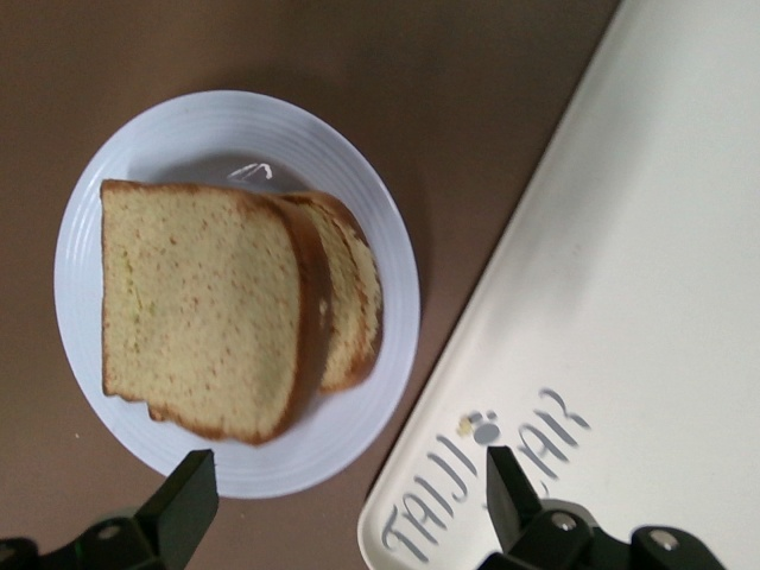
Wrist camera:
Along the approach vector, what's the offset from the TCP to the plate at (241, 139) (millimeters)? 93
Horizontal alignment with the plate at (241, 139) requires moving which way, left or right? left
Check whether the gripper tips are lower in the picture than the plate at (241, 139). yes
